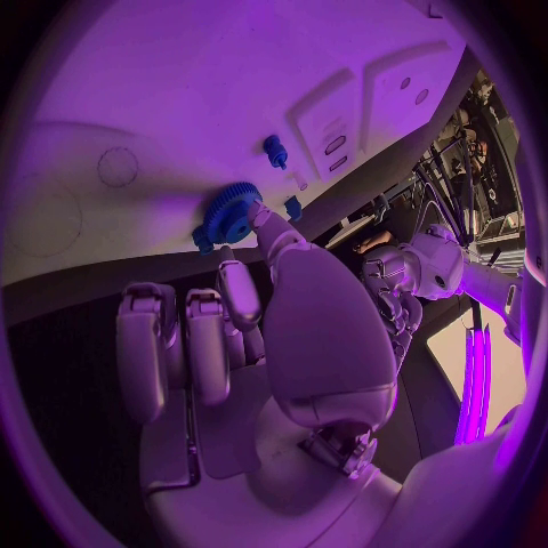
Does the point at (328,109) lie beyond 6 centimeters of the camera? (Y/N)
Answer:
Y
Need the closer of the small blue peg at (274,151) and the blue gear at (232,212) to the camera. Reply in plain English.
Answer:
Of the small blue peg at (274,151) and the blue gear at (232,212), nearest the camera position is the small blue peg.
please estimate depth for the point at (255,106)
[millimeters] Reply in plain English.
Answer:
From the viewpoint of this photo, the point at (255,106) is 67 millimeters away.
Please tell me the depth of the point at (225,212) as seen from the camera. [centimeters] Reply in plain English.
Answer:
The distance from the camera to the point at (225,212) is 12.5 centimeters.
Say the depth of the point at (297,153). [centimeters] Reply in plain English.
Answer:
The depth of the point at (297,153) is 12.1 centimeters.
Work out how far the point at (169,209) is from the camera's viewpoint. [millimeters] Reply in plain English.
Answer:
The estimated depth of the point at (169,209) from the camera is 101 millimeters.
